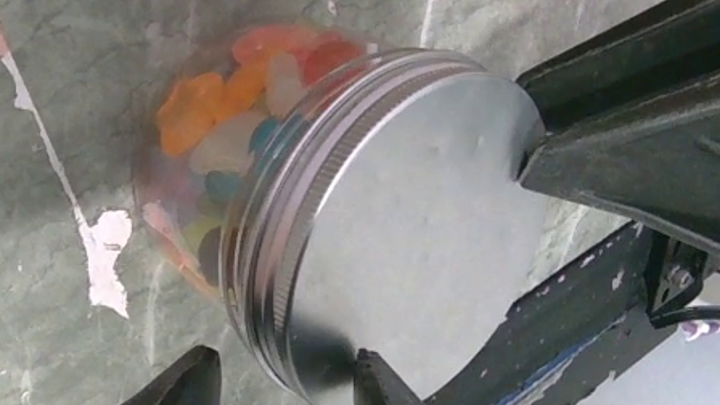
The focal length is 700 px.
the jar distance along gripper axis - 1.0 centimeters
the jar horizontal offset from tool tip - 1.1 centimeters right
